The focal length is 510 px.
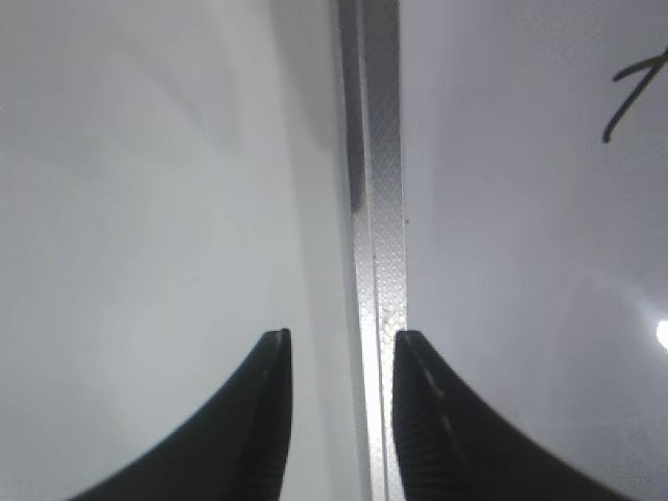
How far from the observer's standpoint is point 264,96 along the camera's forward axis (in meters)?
0.17

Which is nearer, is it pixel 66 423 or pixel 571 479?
pixel 571 479

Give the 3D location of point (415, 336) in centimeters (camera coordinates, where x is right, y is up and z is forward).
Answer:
(1.7, -2.2, 11.2)

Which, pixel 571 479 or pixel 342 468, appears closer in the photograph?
pixel 571 479

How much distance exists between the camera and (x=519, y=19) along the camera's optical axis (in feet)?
0.53

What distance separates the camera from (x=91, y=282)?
19.6 centimetres

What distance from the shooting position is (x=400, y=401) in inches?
4.28

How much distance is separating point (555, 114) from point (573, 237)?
4.5 cm

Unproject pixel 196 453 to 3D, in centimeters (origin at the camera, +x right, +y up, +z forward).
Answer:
(-1.9, -3.0, 7.1)

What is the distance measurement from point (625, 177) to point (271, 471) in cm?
15.2

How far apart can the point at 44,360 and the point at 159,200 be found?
0.09 metres

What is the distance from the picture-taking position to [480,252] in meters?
0.19

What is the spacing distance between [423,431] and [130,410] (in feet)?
0.56

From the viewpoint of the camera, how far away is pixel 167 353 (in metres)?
0.21

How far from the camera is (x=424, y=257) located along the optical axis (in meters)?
0.19

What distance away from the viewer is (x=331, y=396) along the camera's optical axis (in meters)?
0.21

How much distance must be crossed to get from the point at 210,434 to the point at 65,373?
0.17 m

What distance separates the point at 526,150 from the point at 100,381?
7.47 inches

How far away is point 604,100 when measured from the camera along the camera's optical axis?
168 millimetres

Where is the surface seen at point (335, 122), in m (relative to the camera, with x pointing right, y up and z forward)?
(-0.001, 0.039, 0.174)
